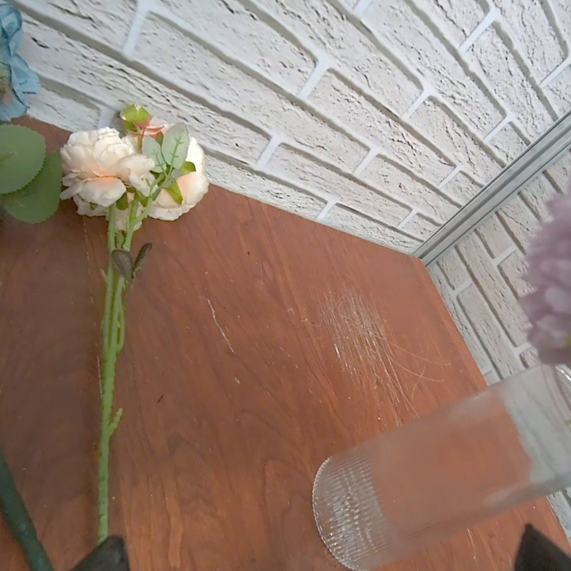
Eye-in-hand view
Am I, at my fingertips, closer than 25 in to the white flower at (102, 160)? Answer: Yes
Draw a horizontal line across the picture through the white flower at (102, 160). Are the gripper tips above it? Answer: No
